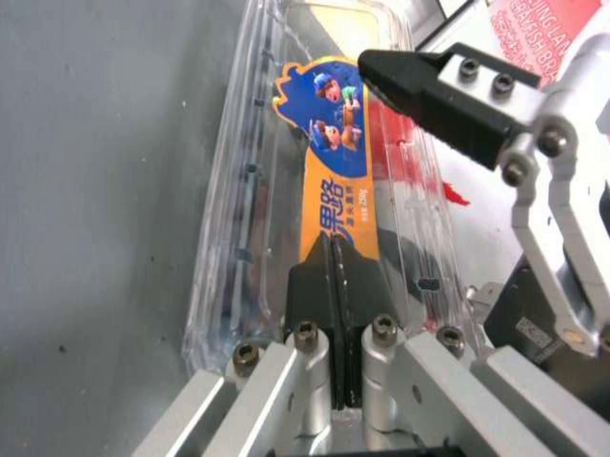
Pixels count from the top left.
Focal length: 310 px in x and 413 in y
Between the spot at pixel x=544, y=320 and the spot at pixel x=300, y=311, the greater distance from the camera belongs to the spot at pixel x=544, y=320.
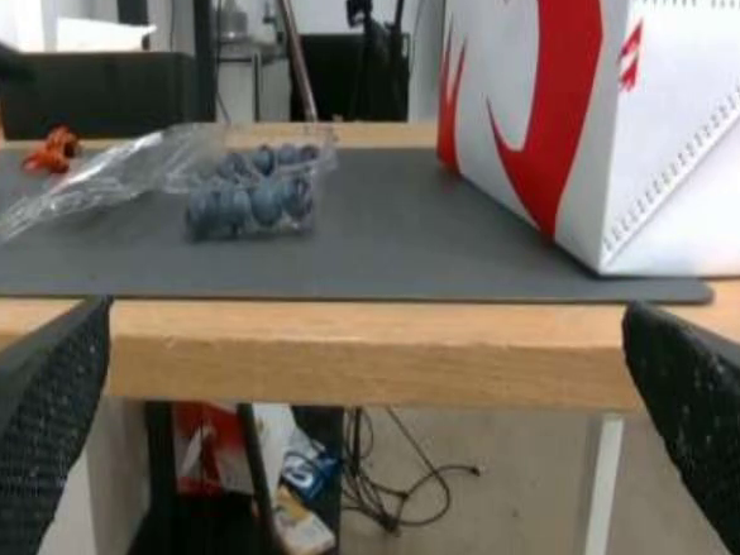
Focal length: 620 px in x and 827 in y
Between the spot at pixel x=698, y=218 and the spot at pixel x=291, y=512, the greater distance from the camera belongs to the spot at pixel x=291, y=512.
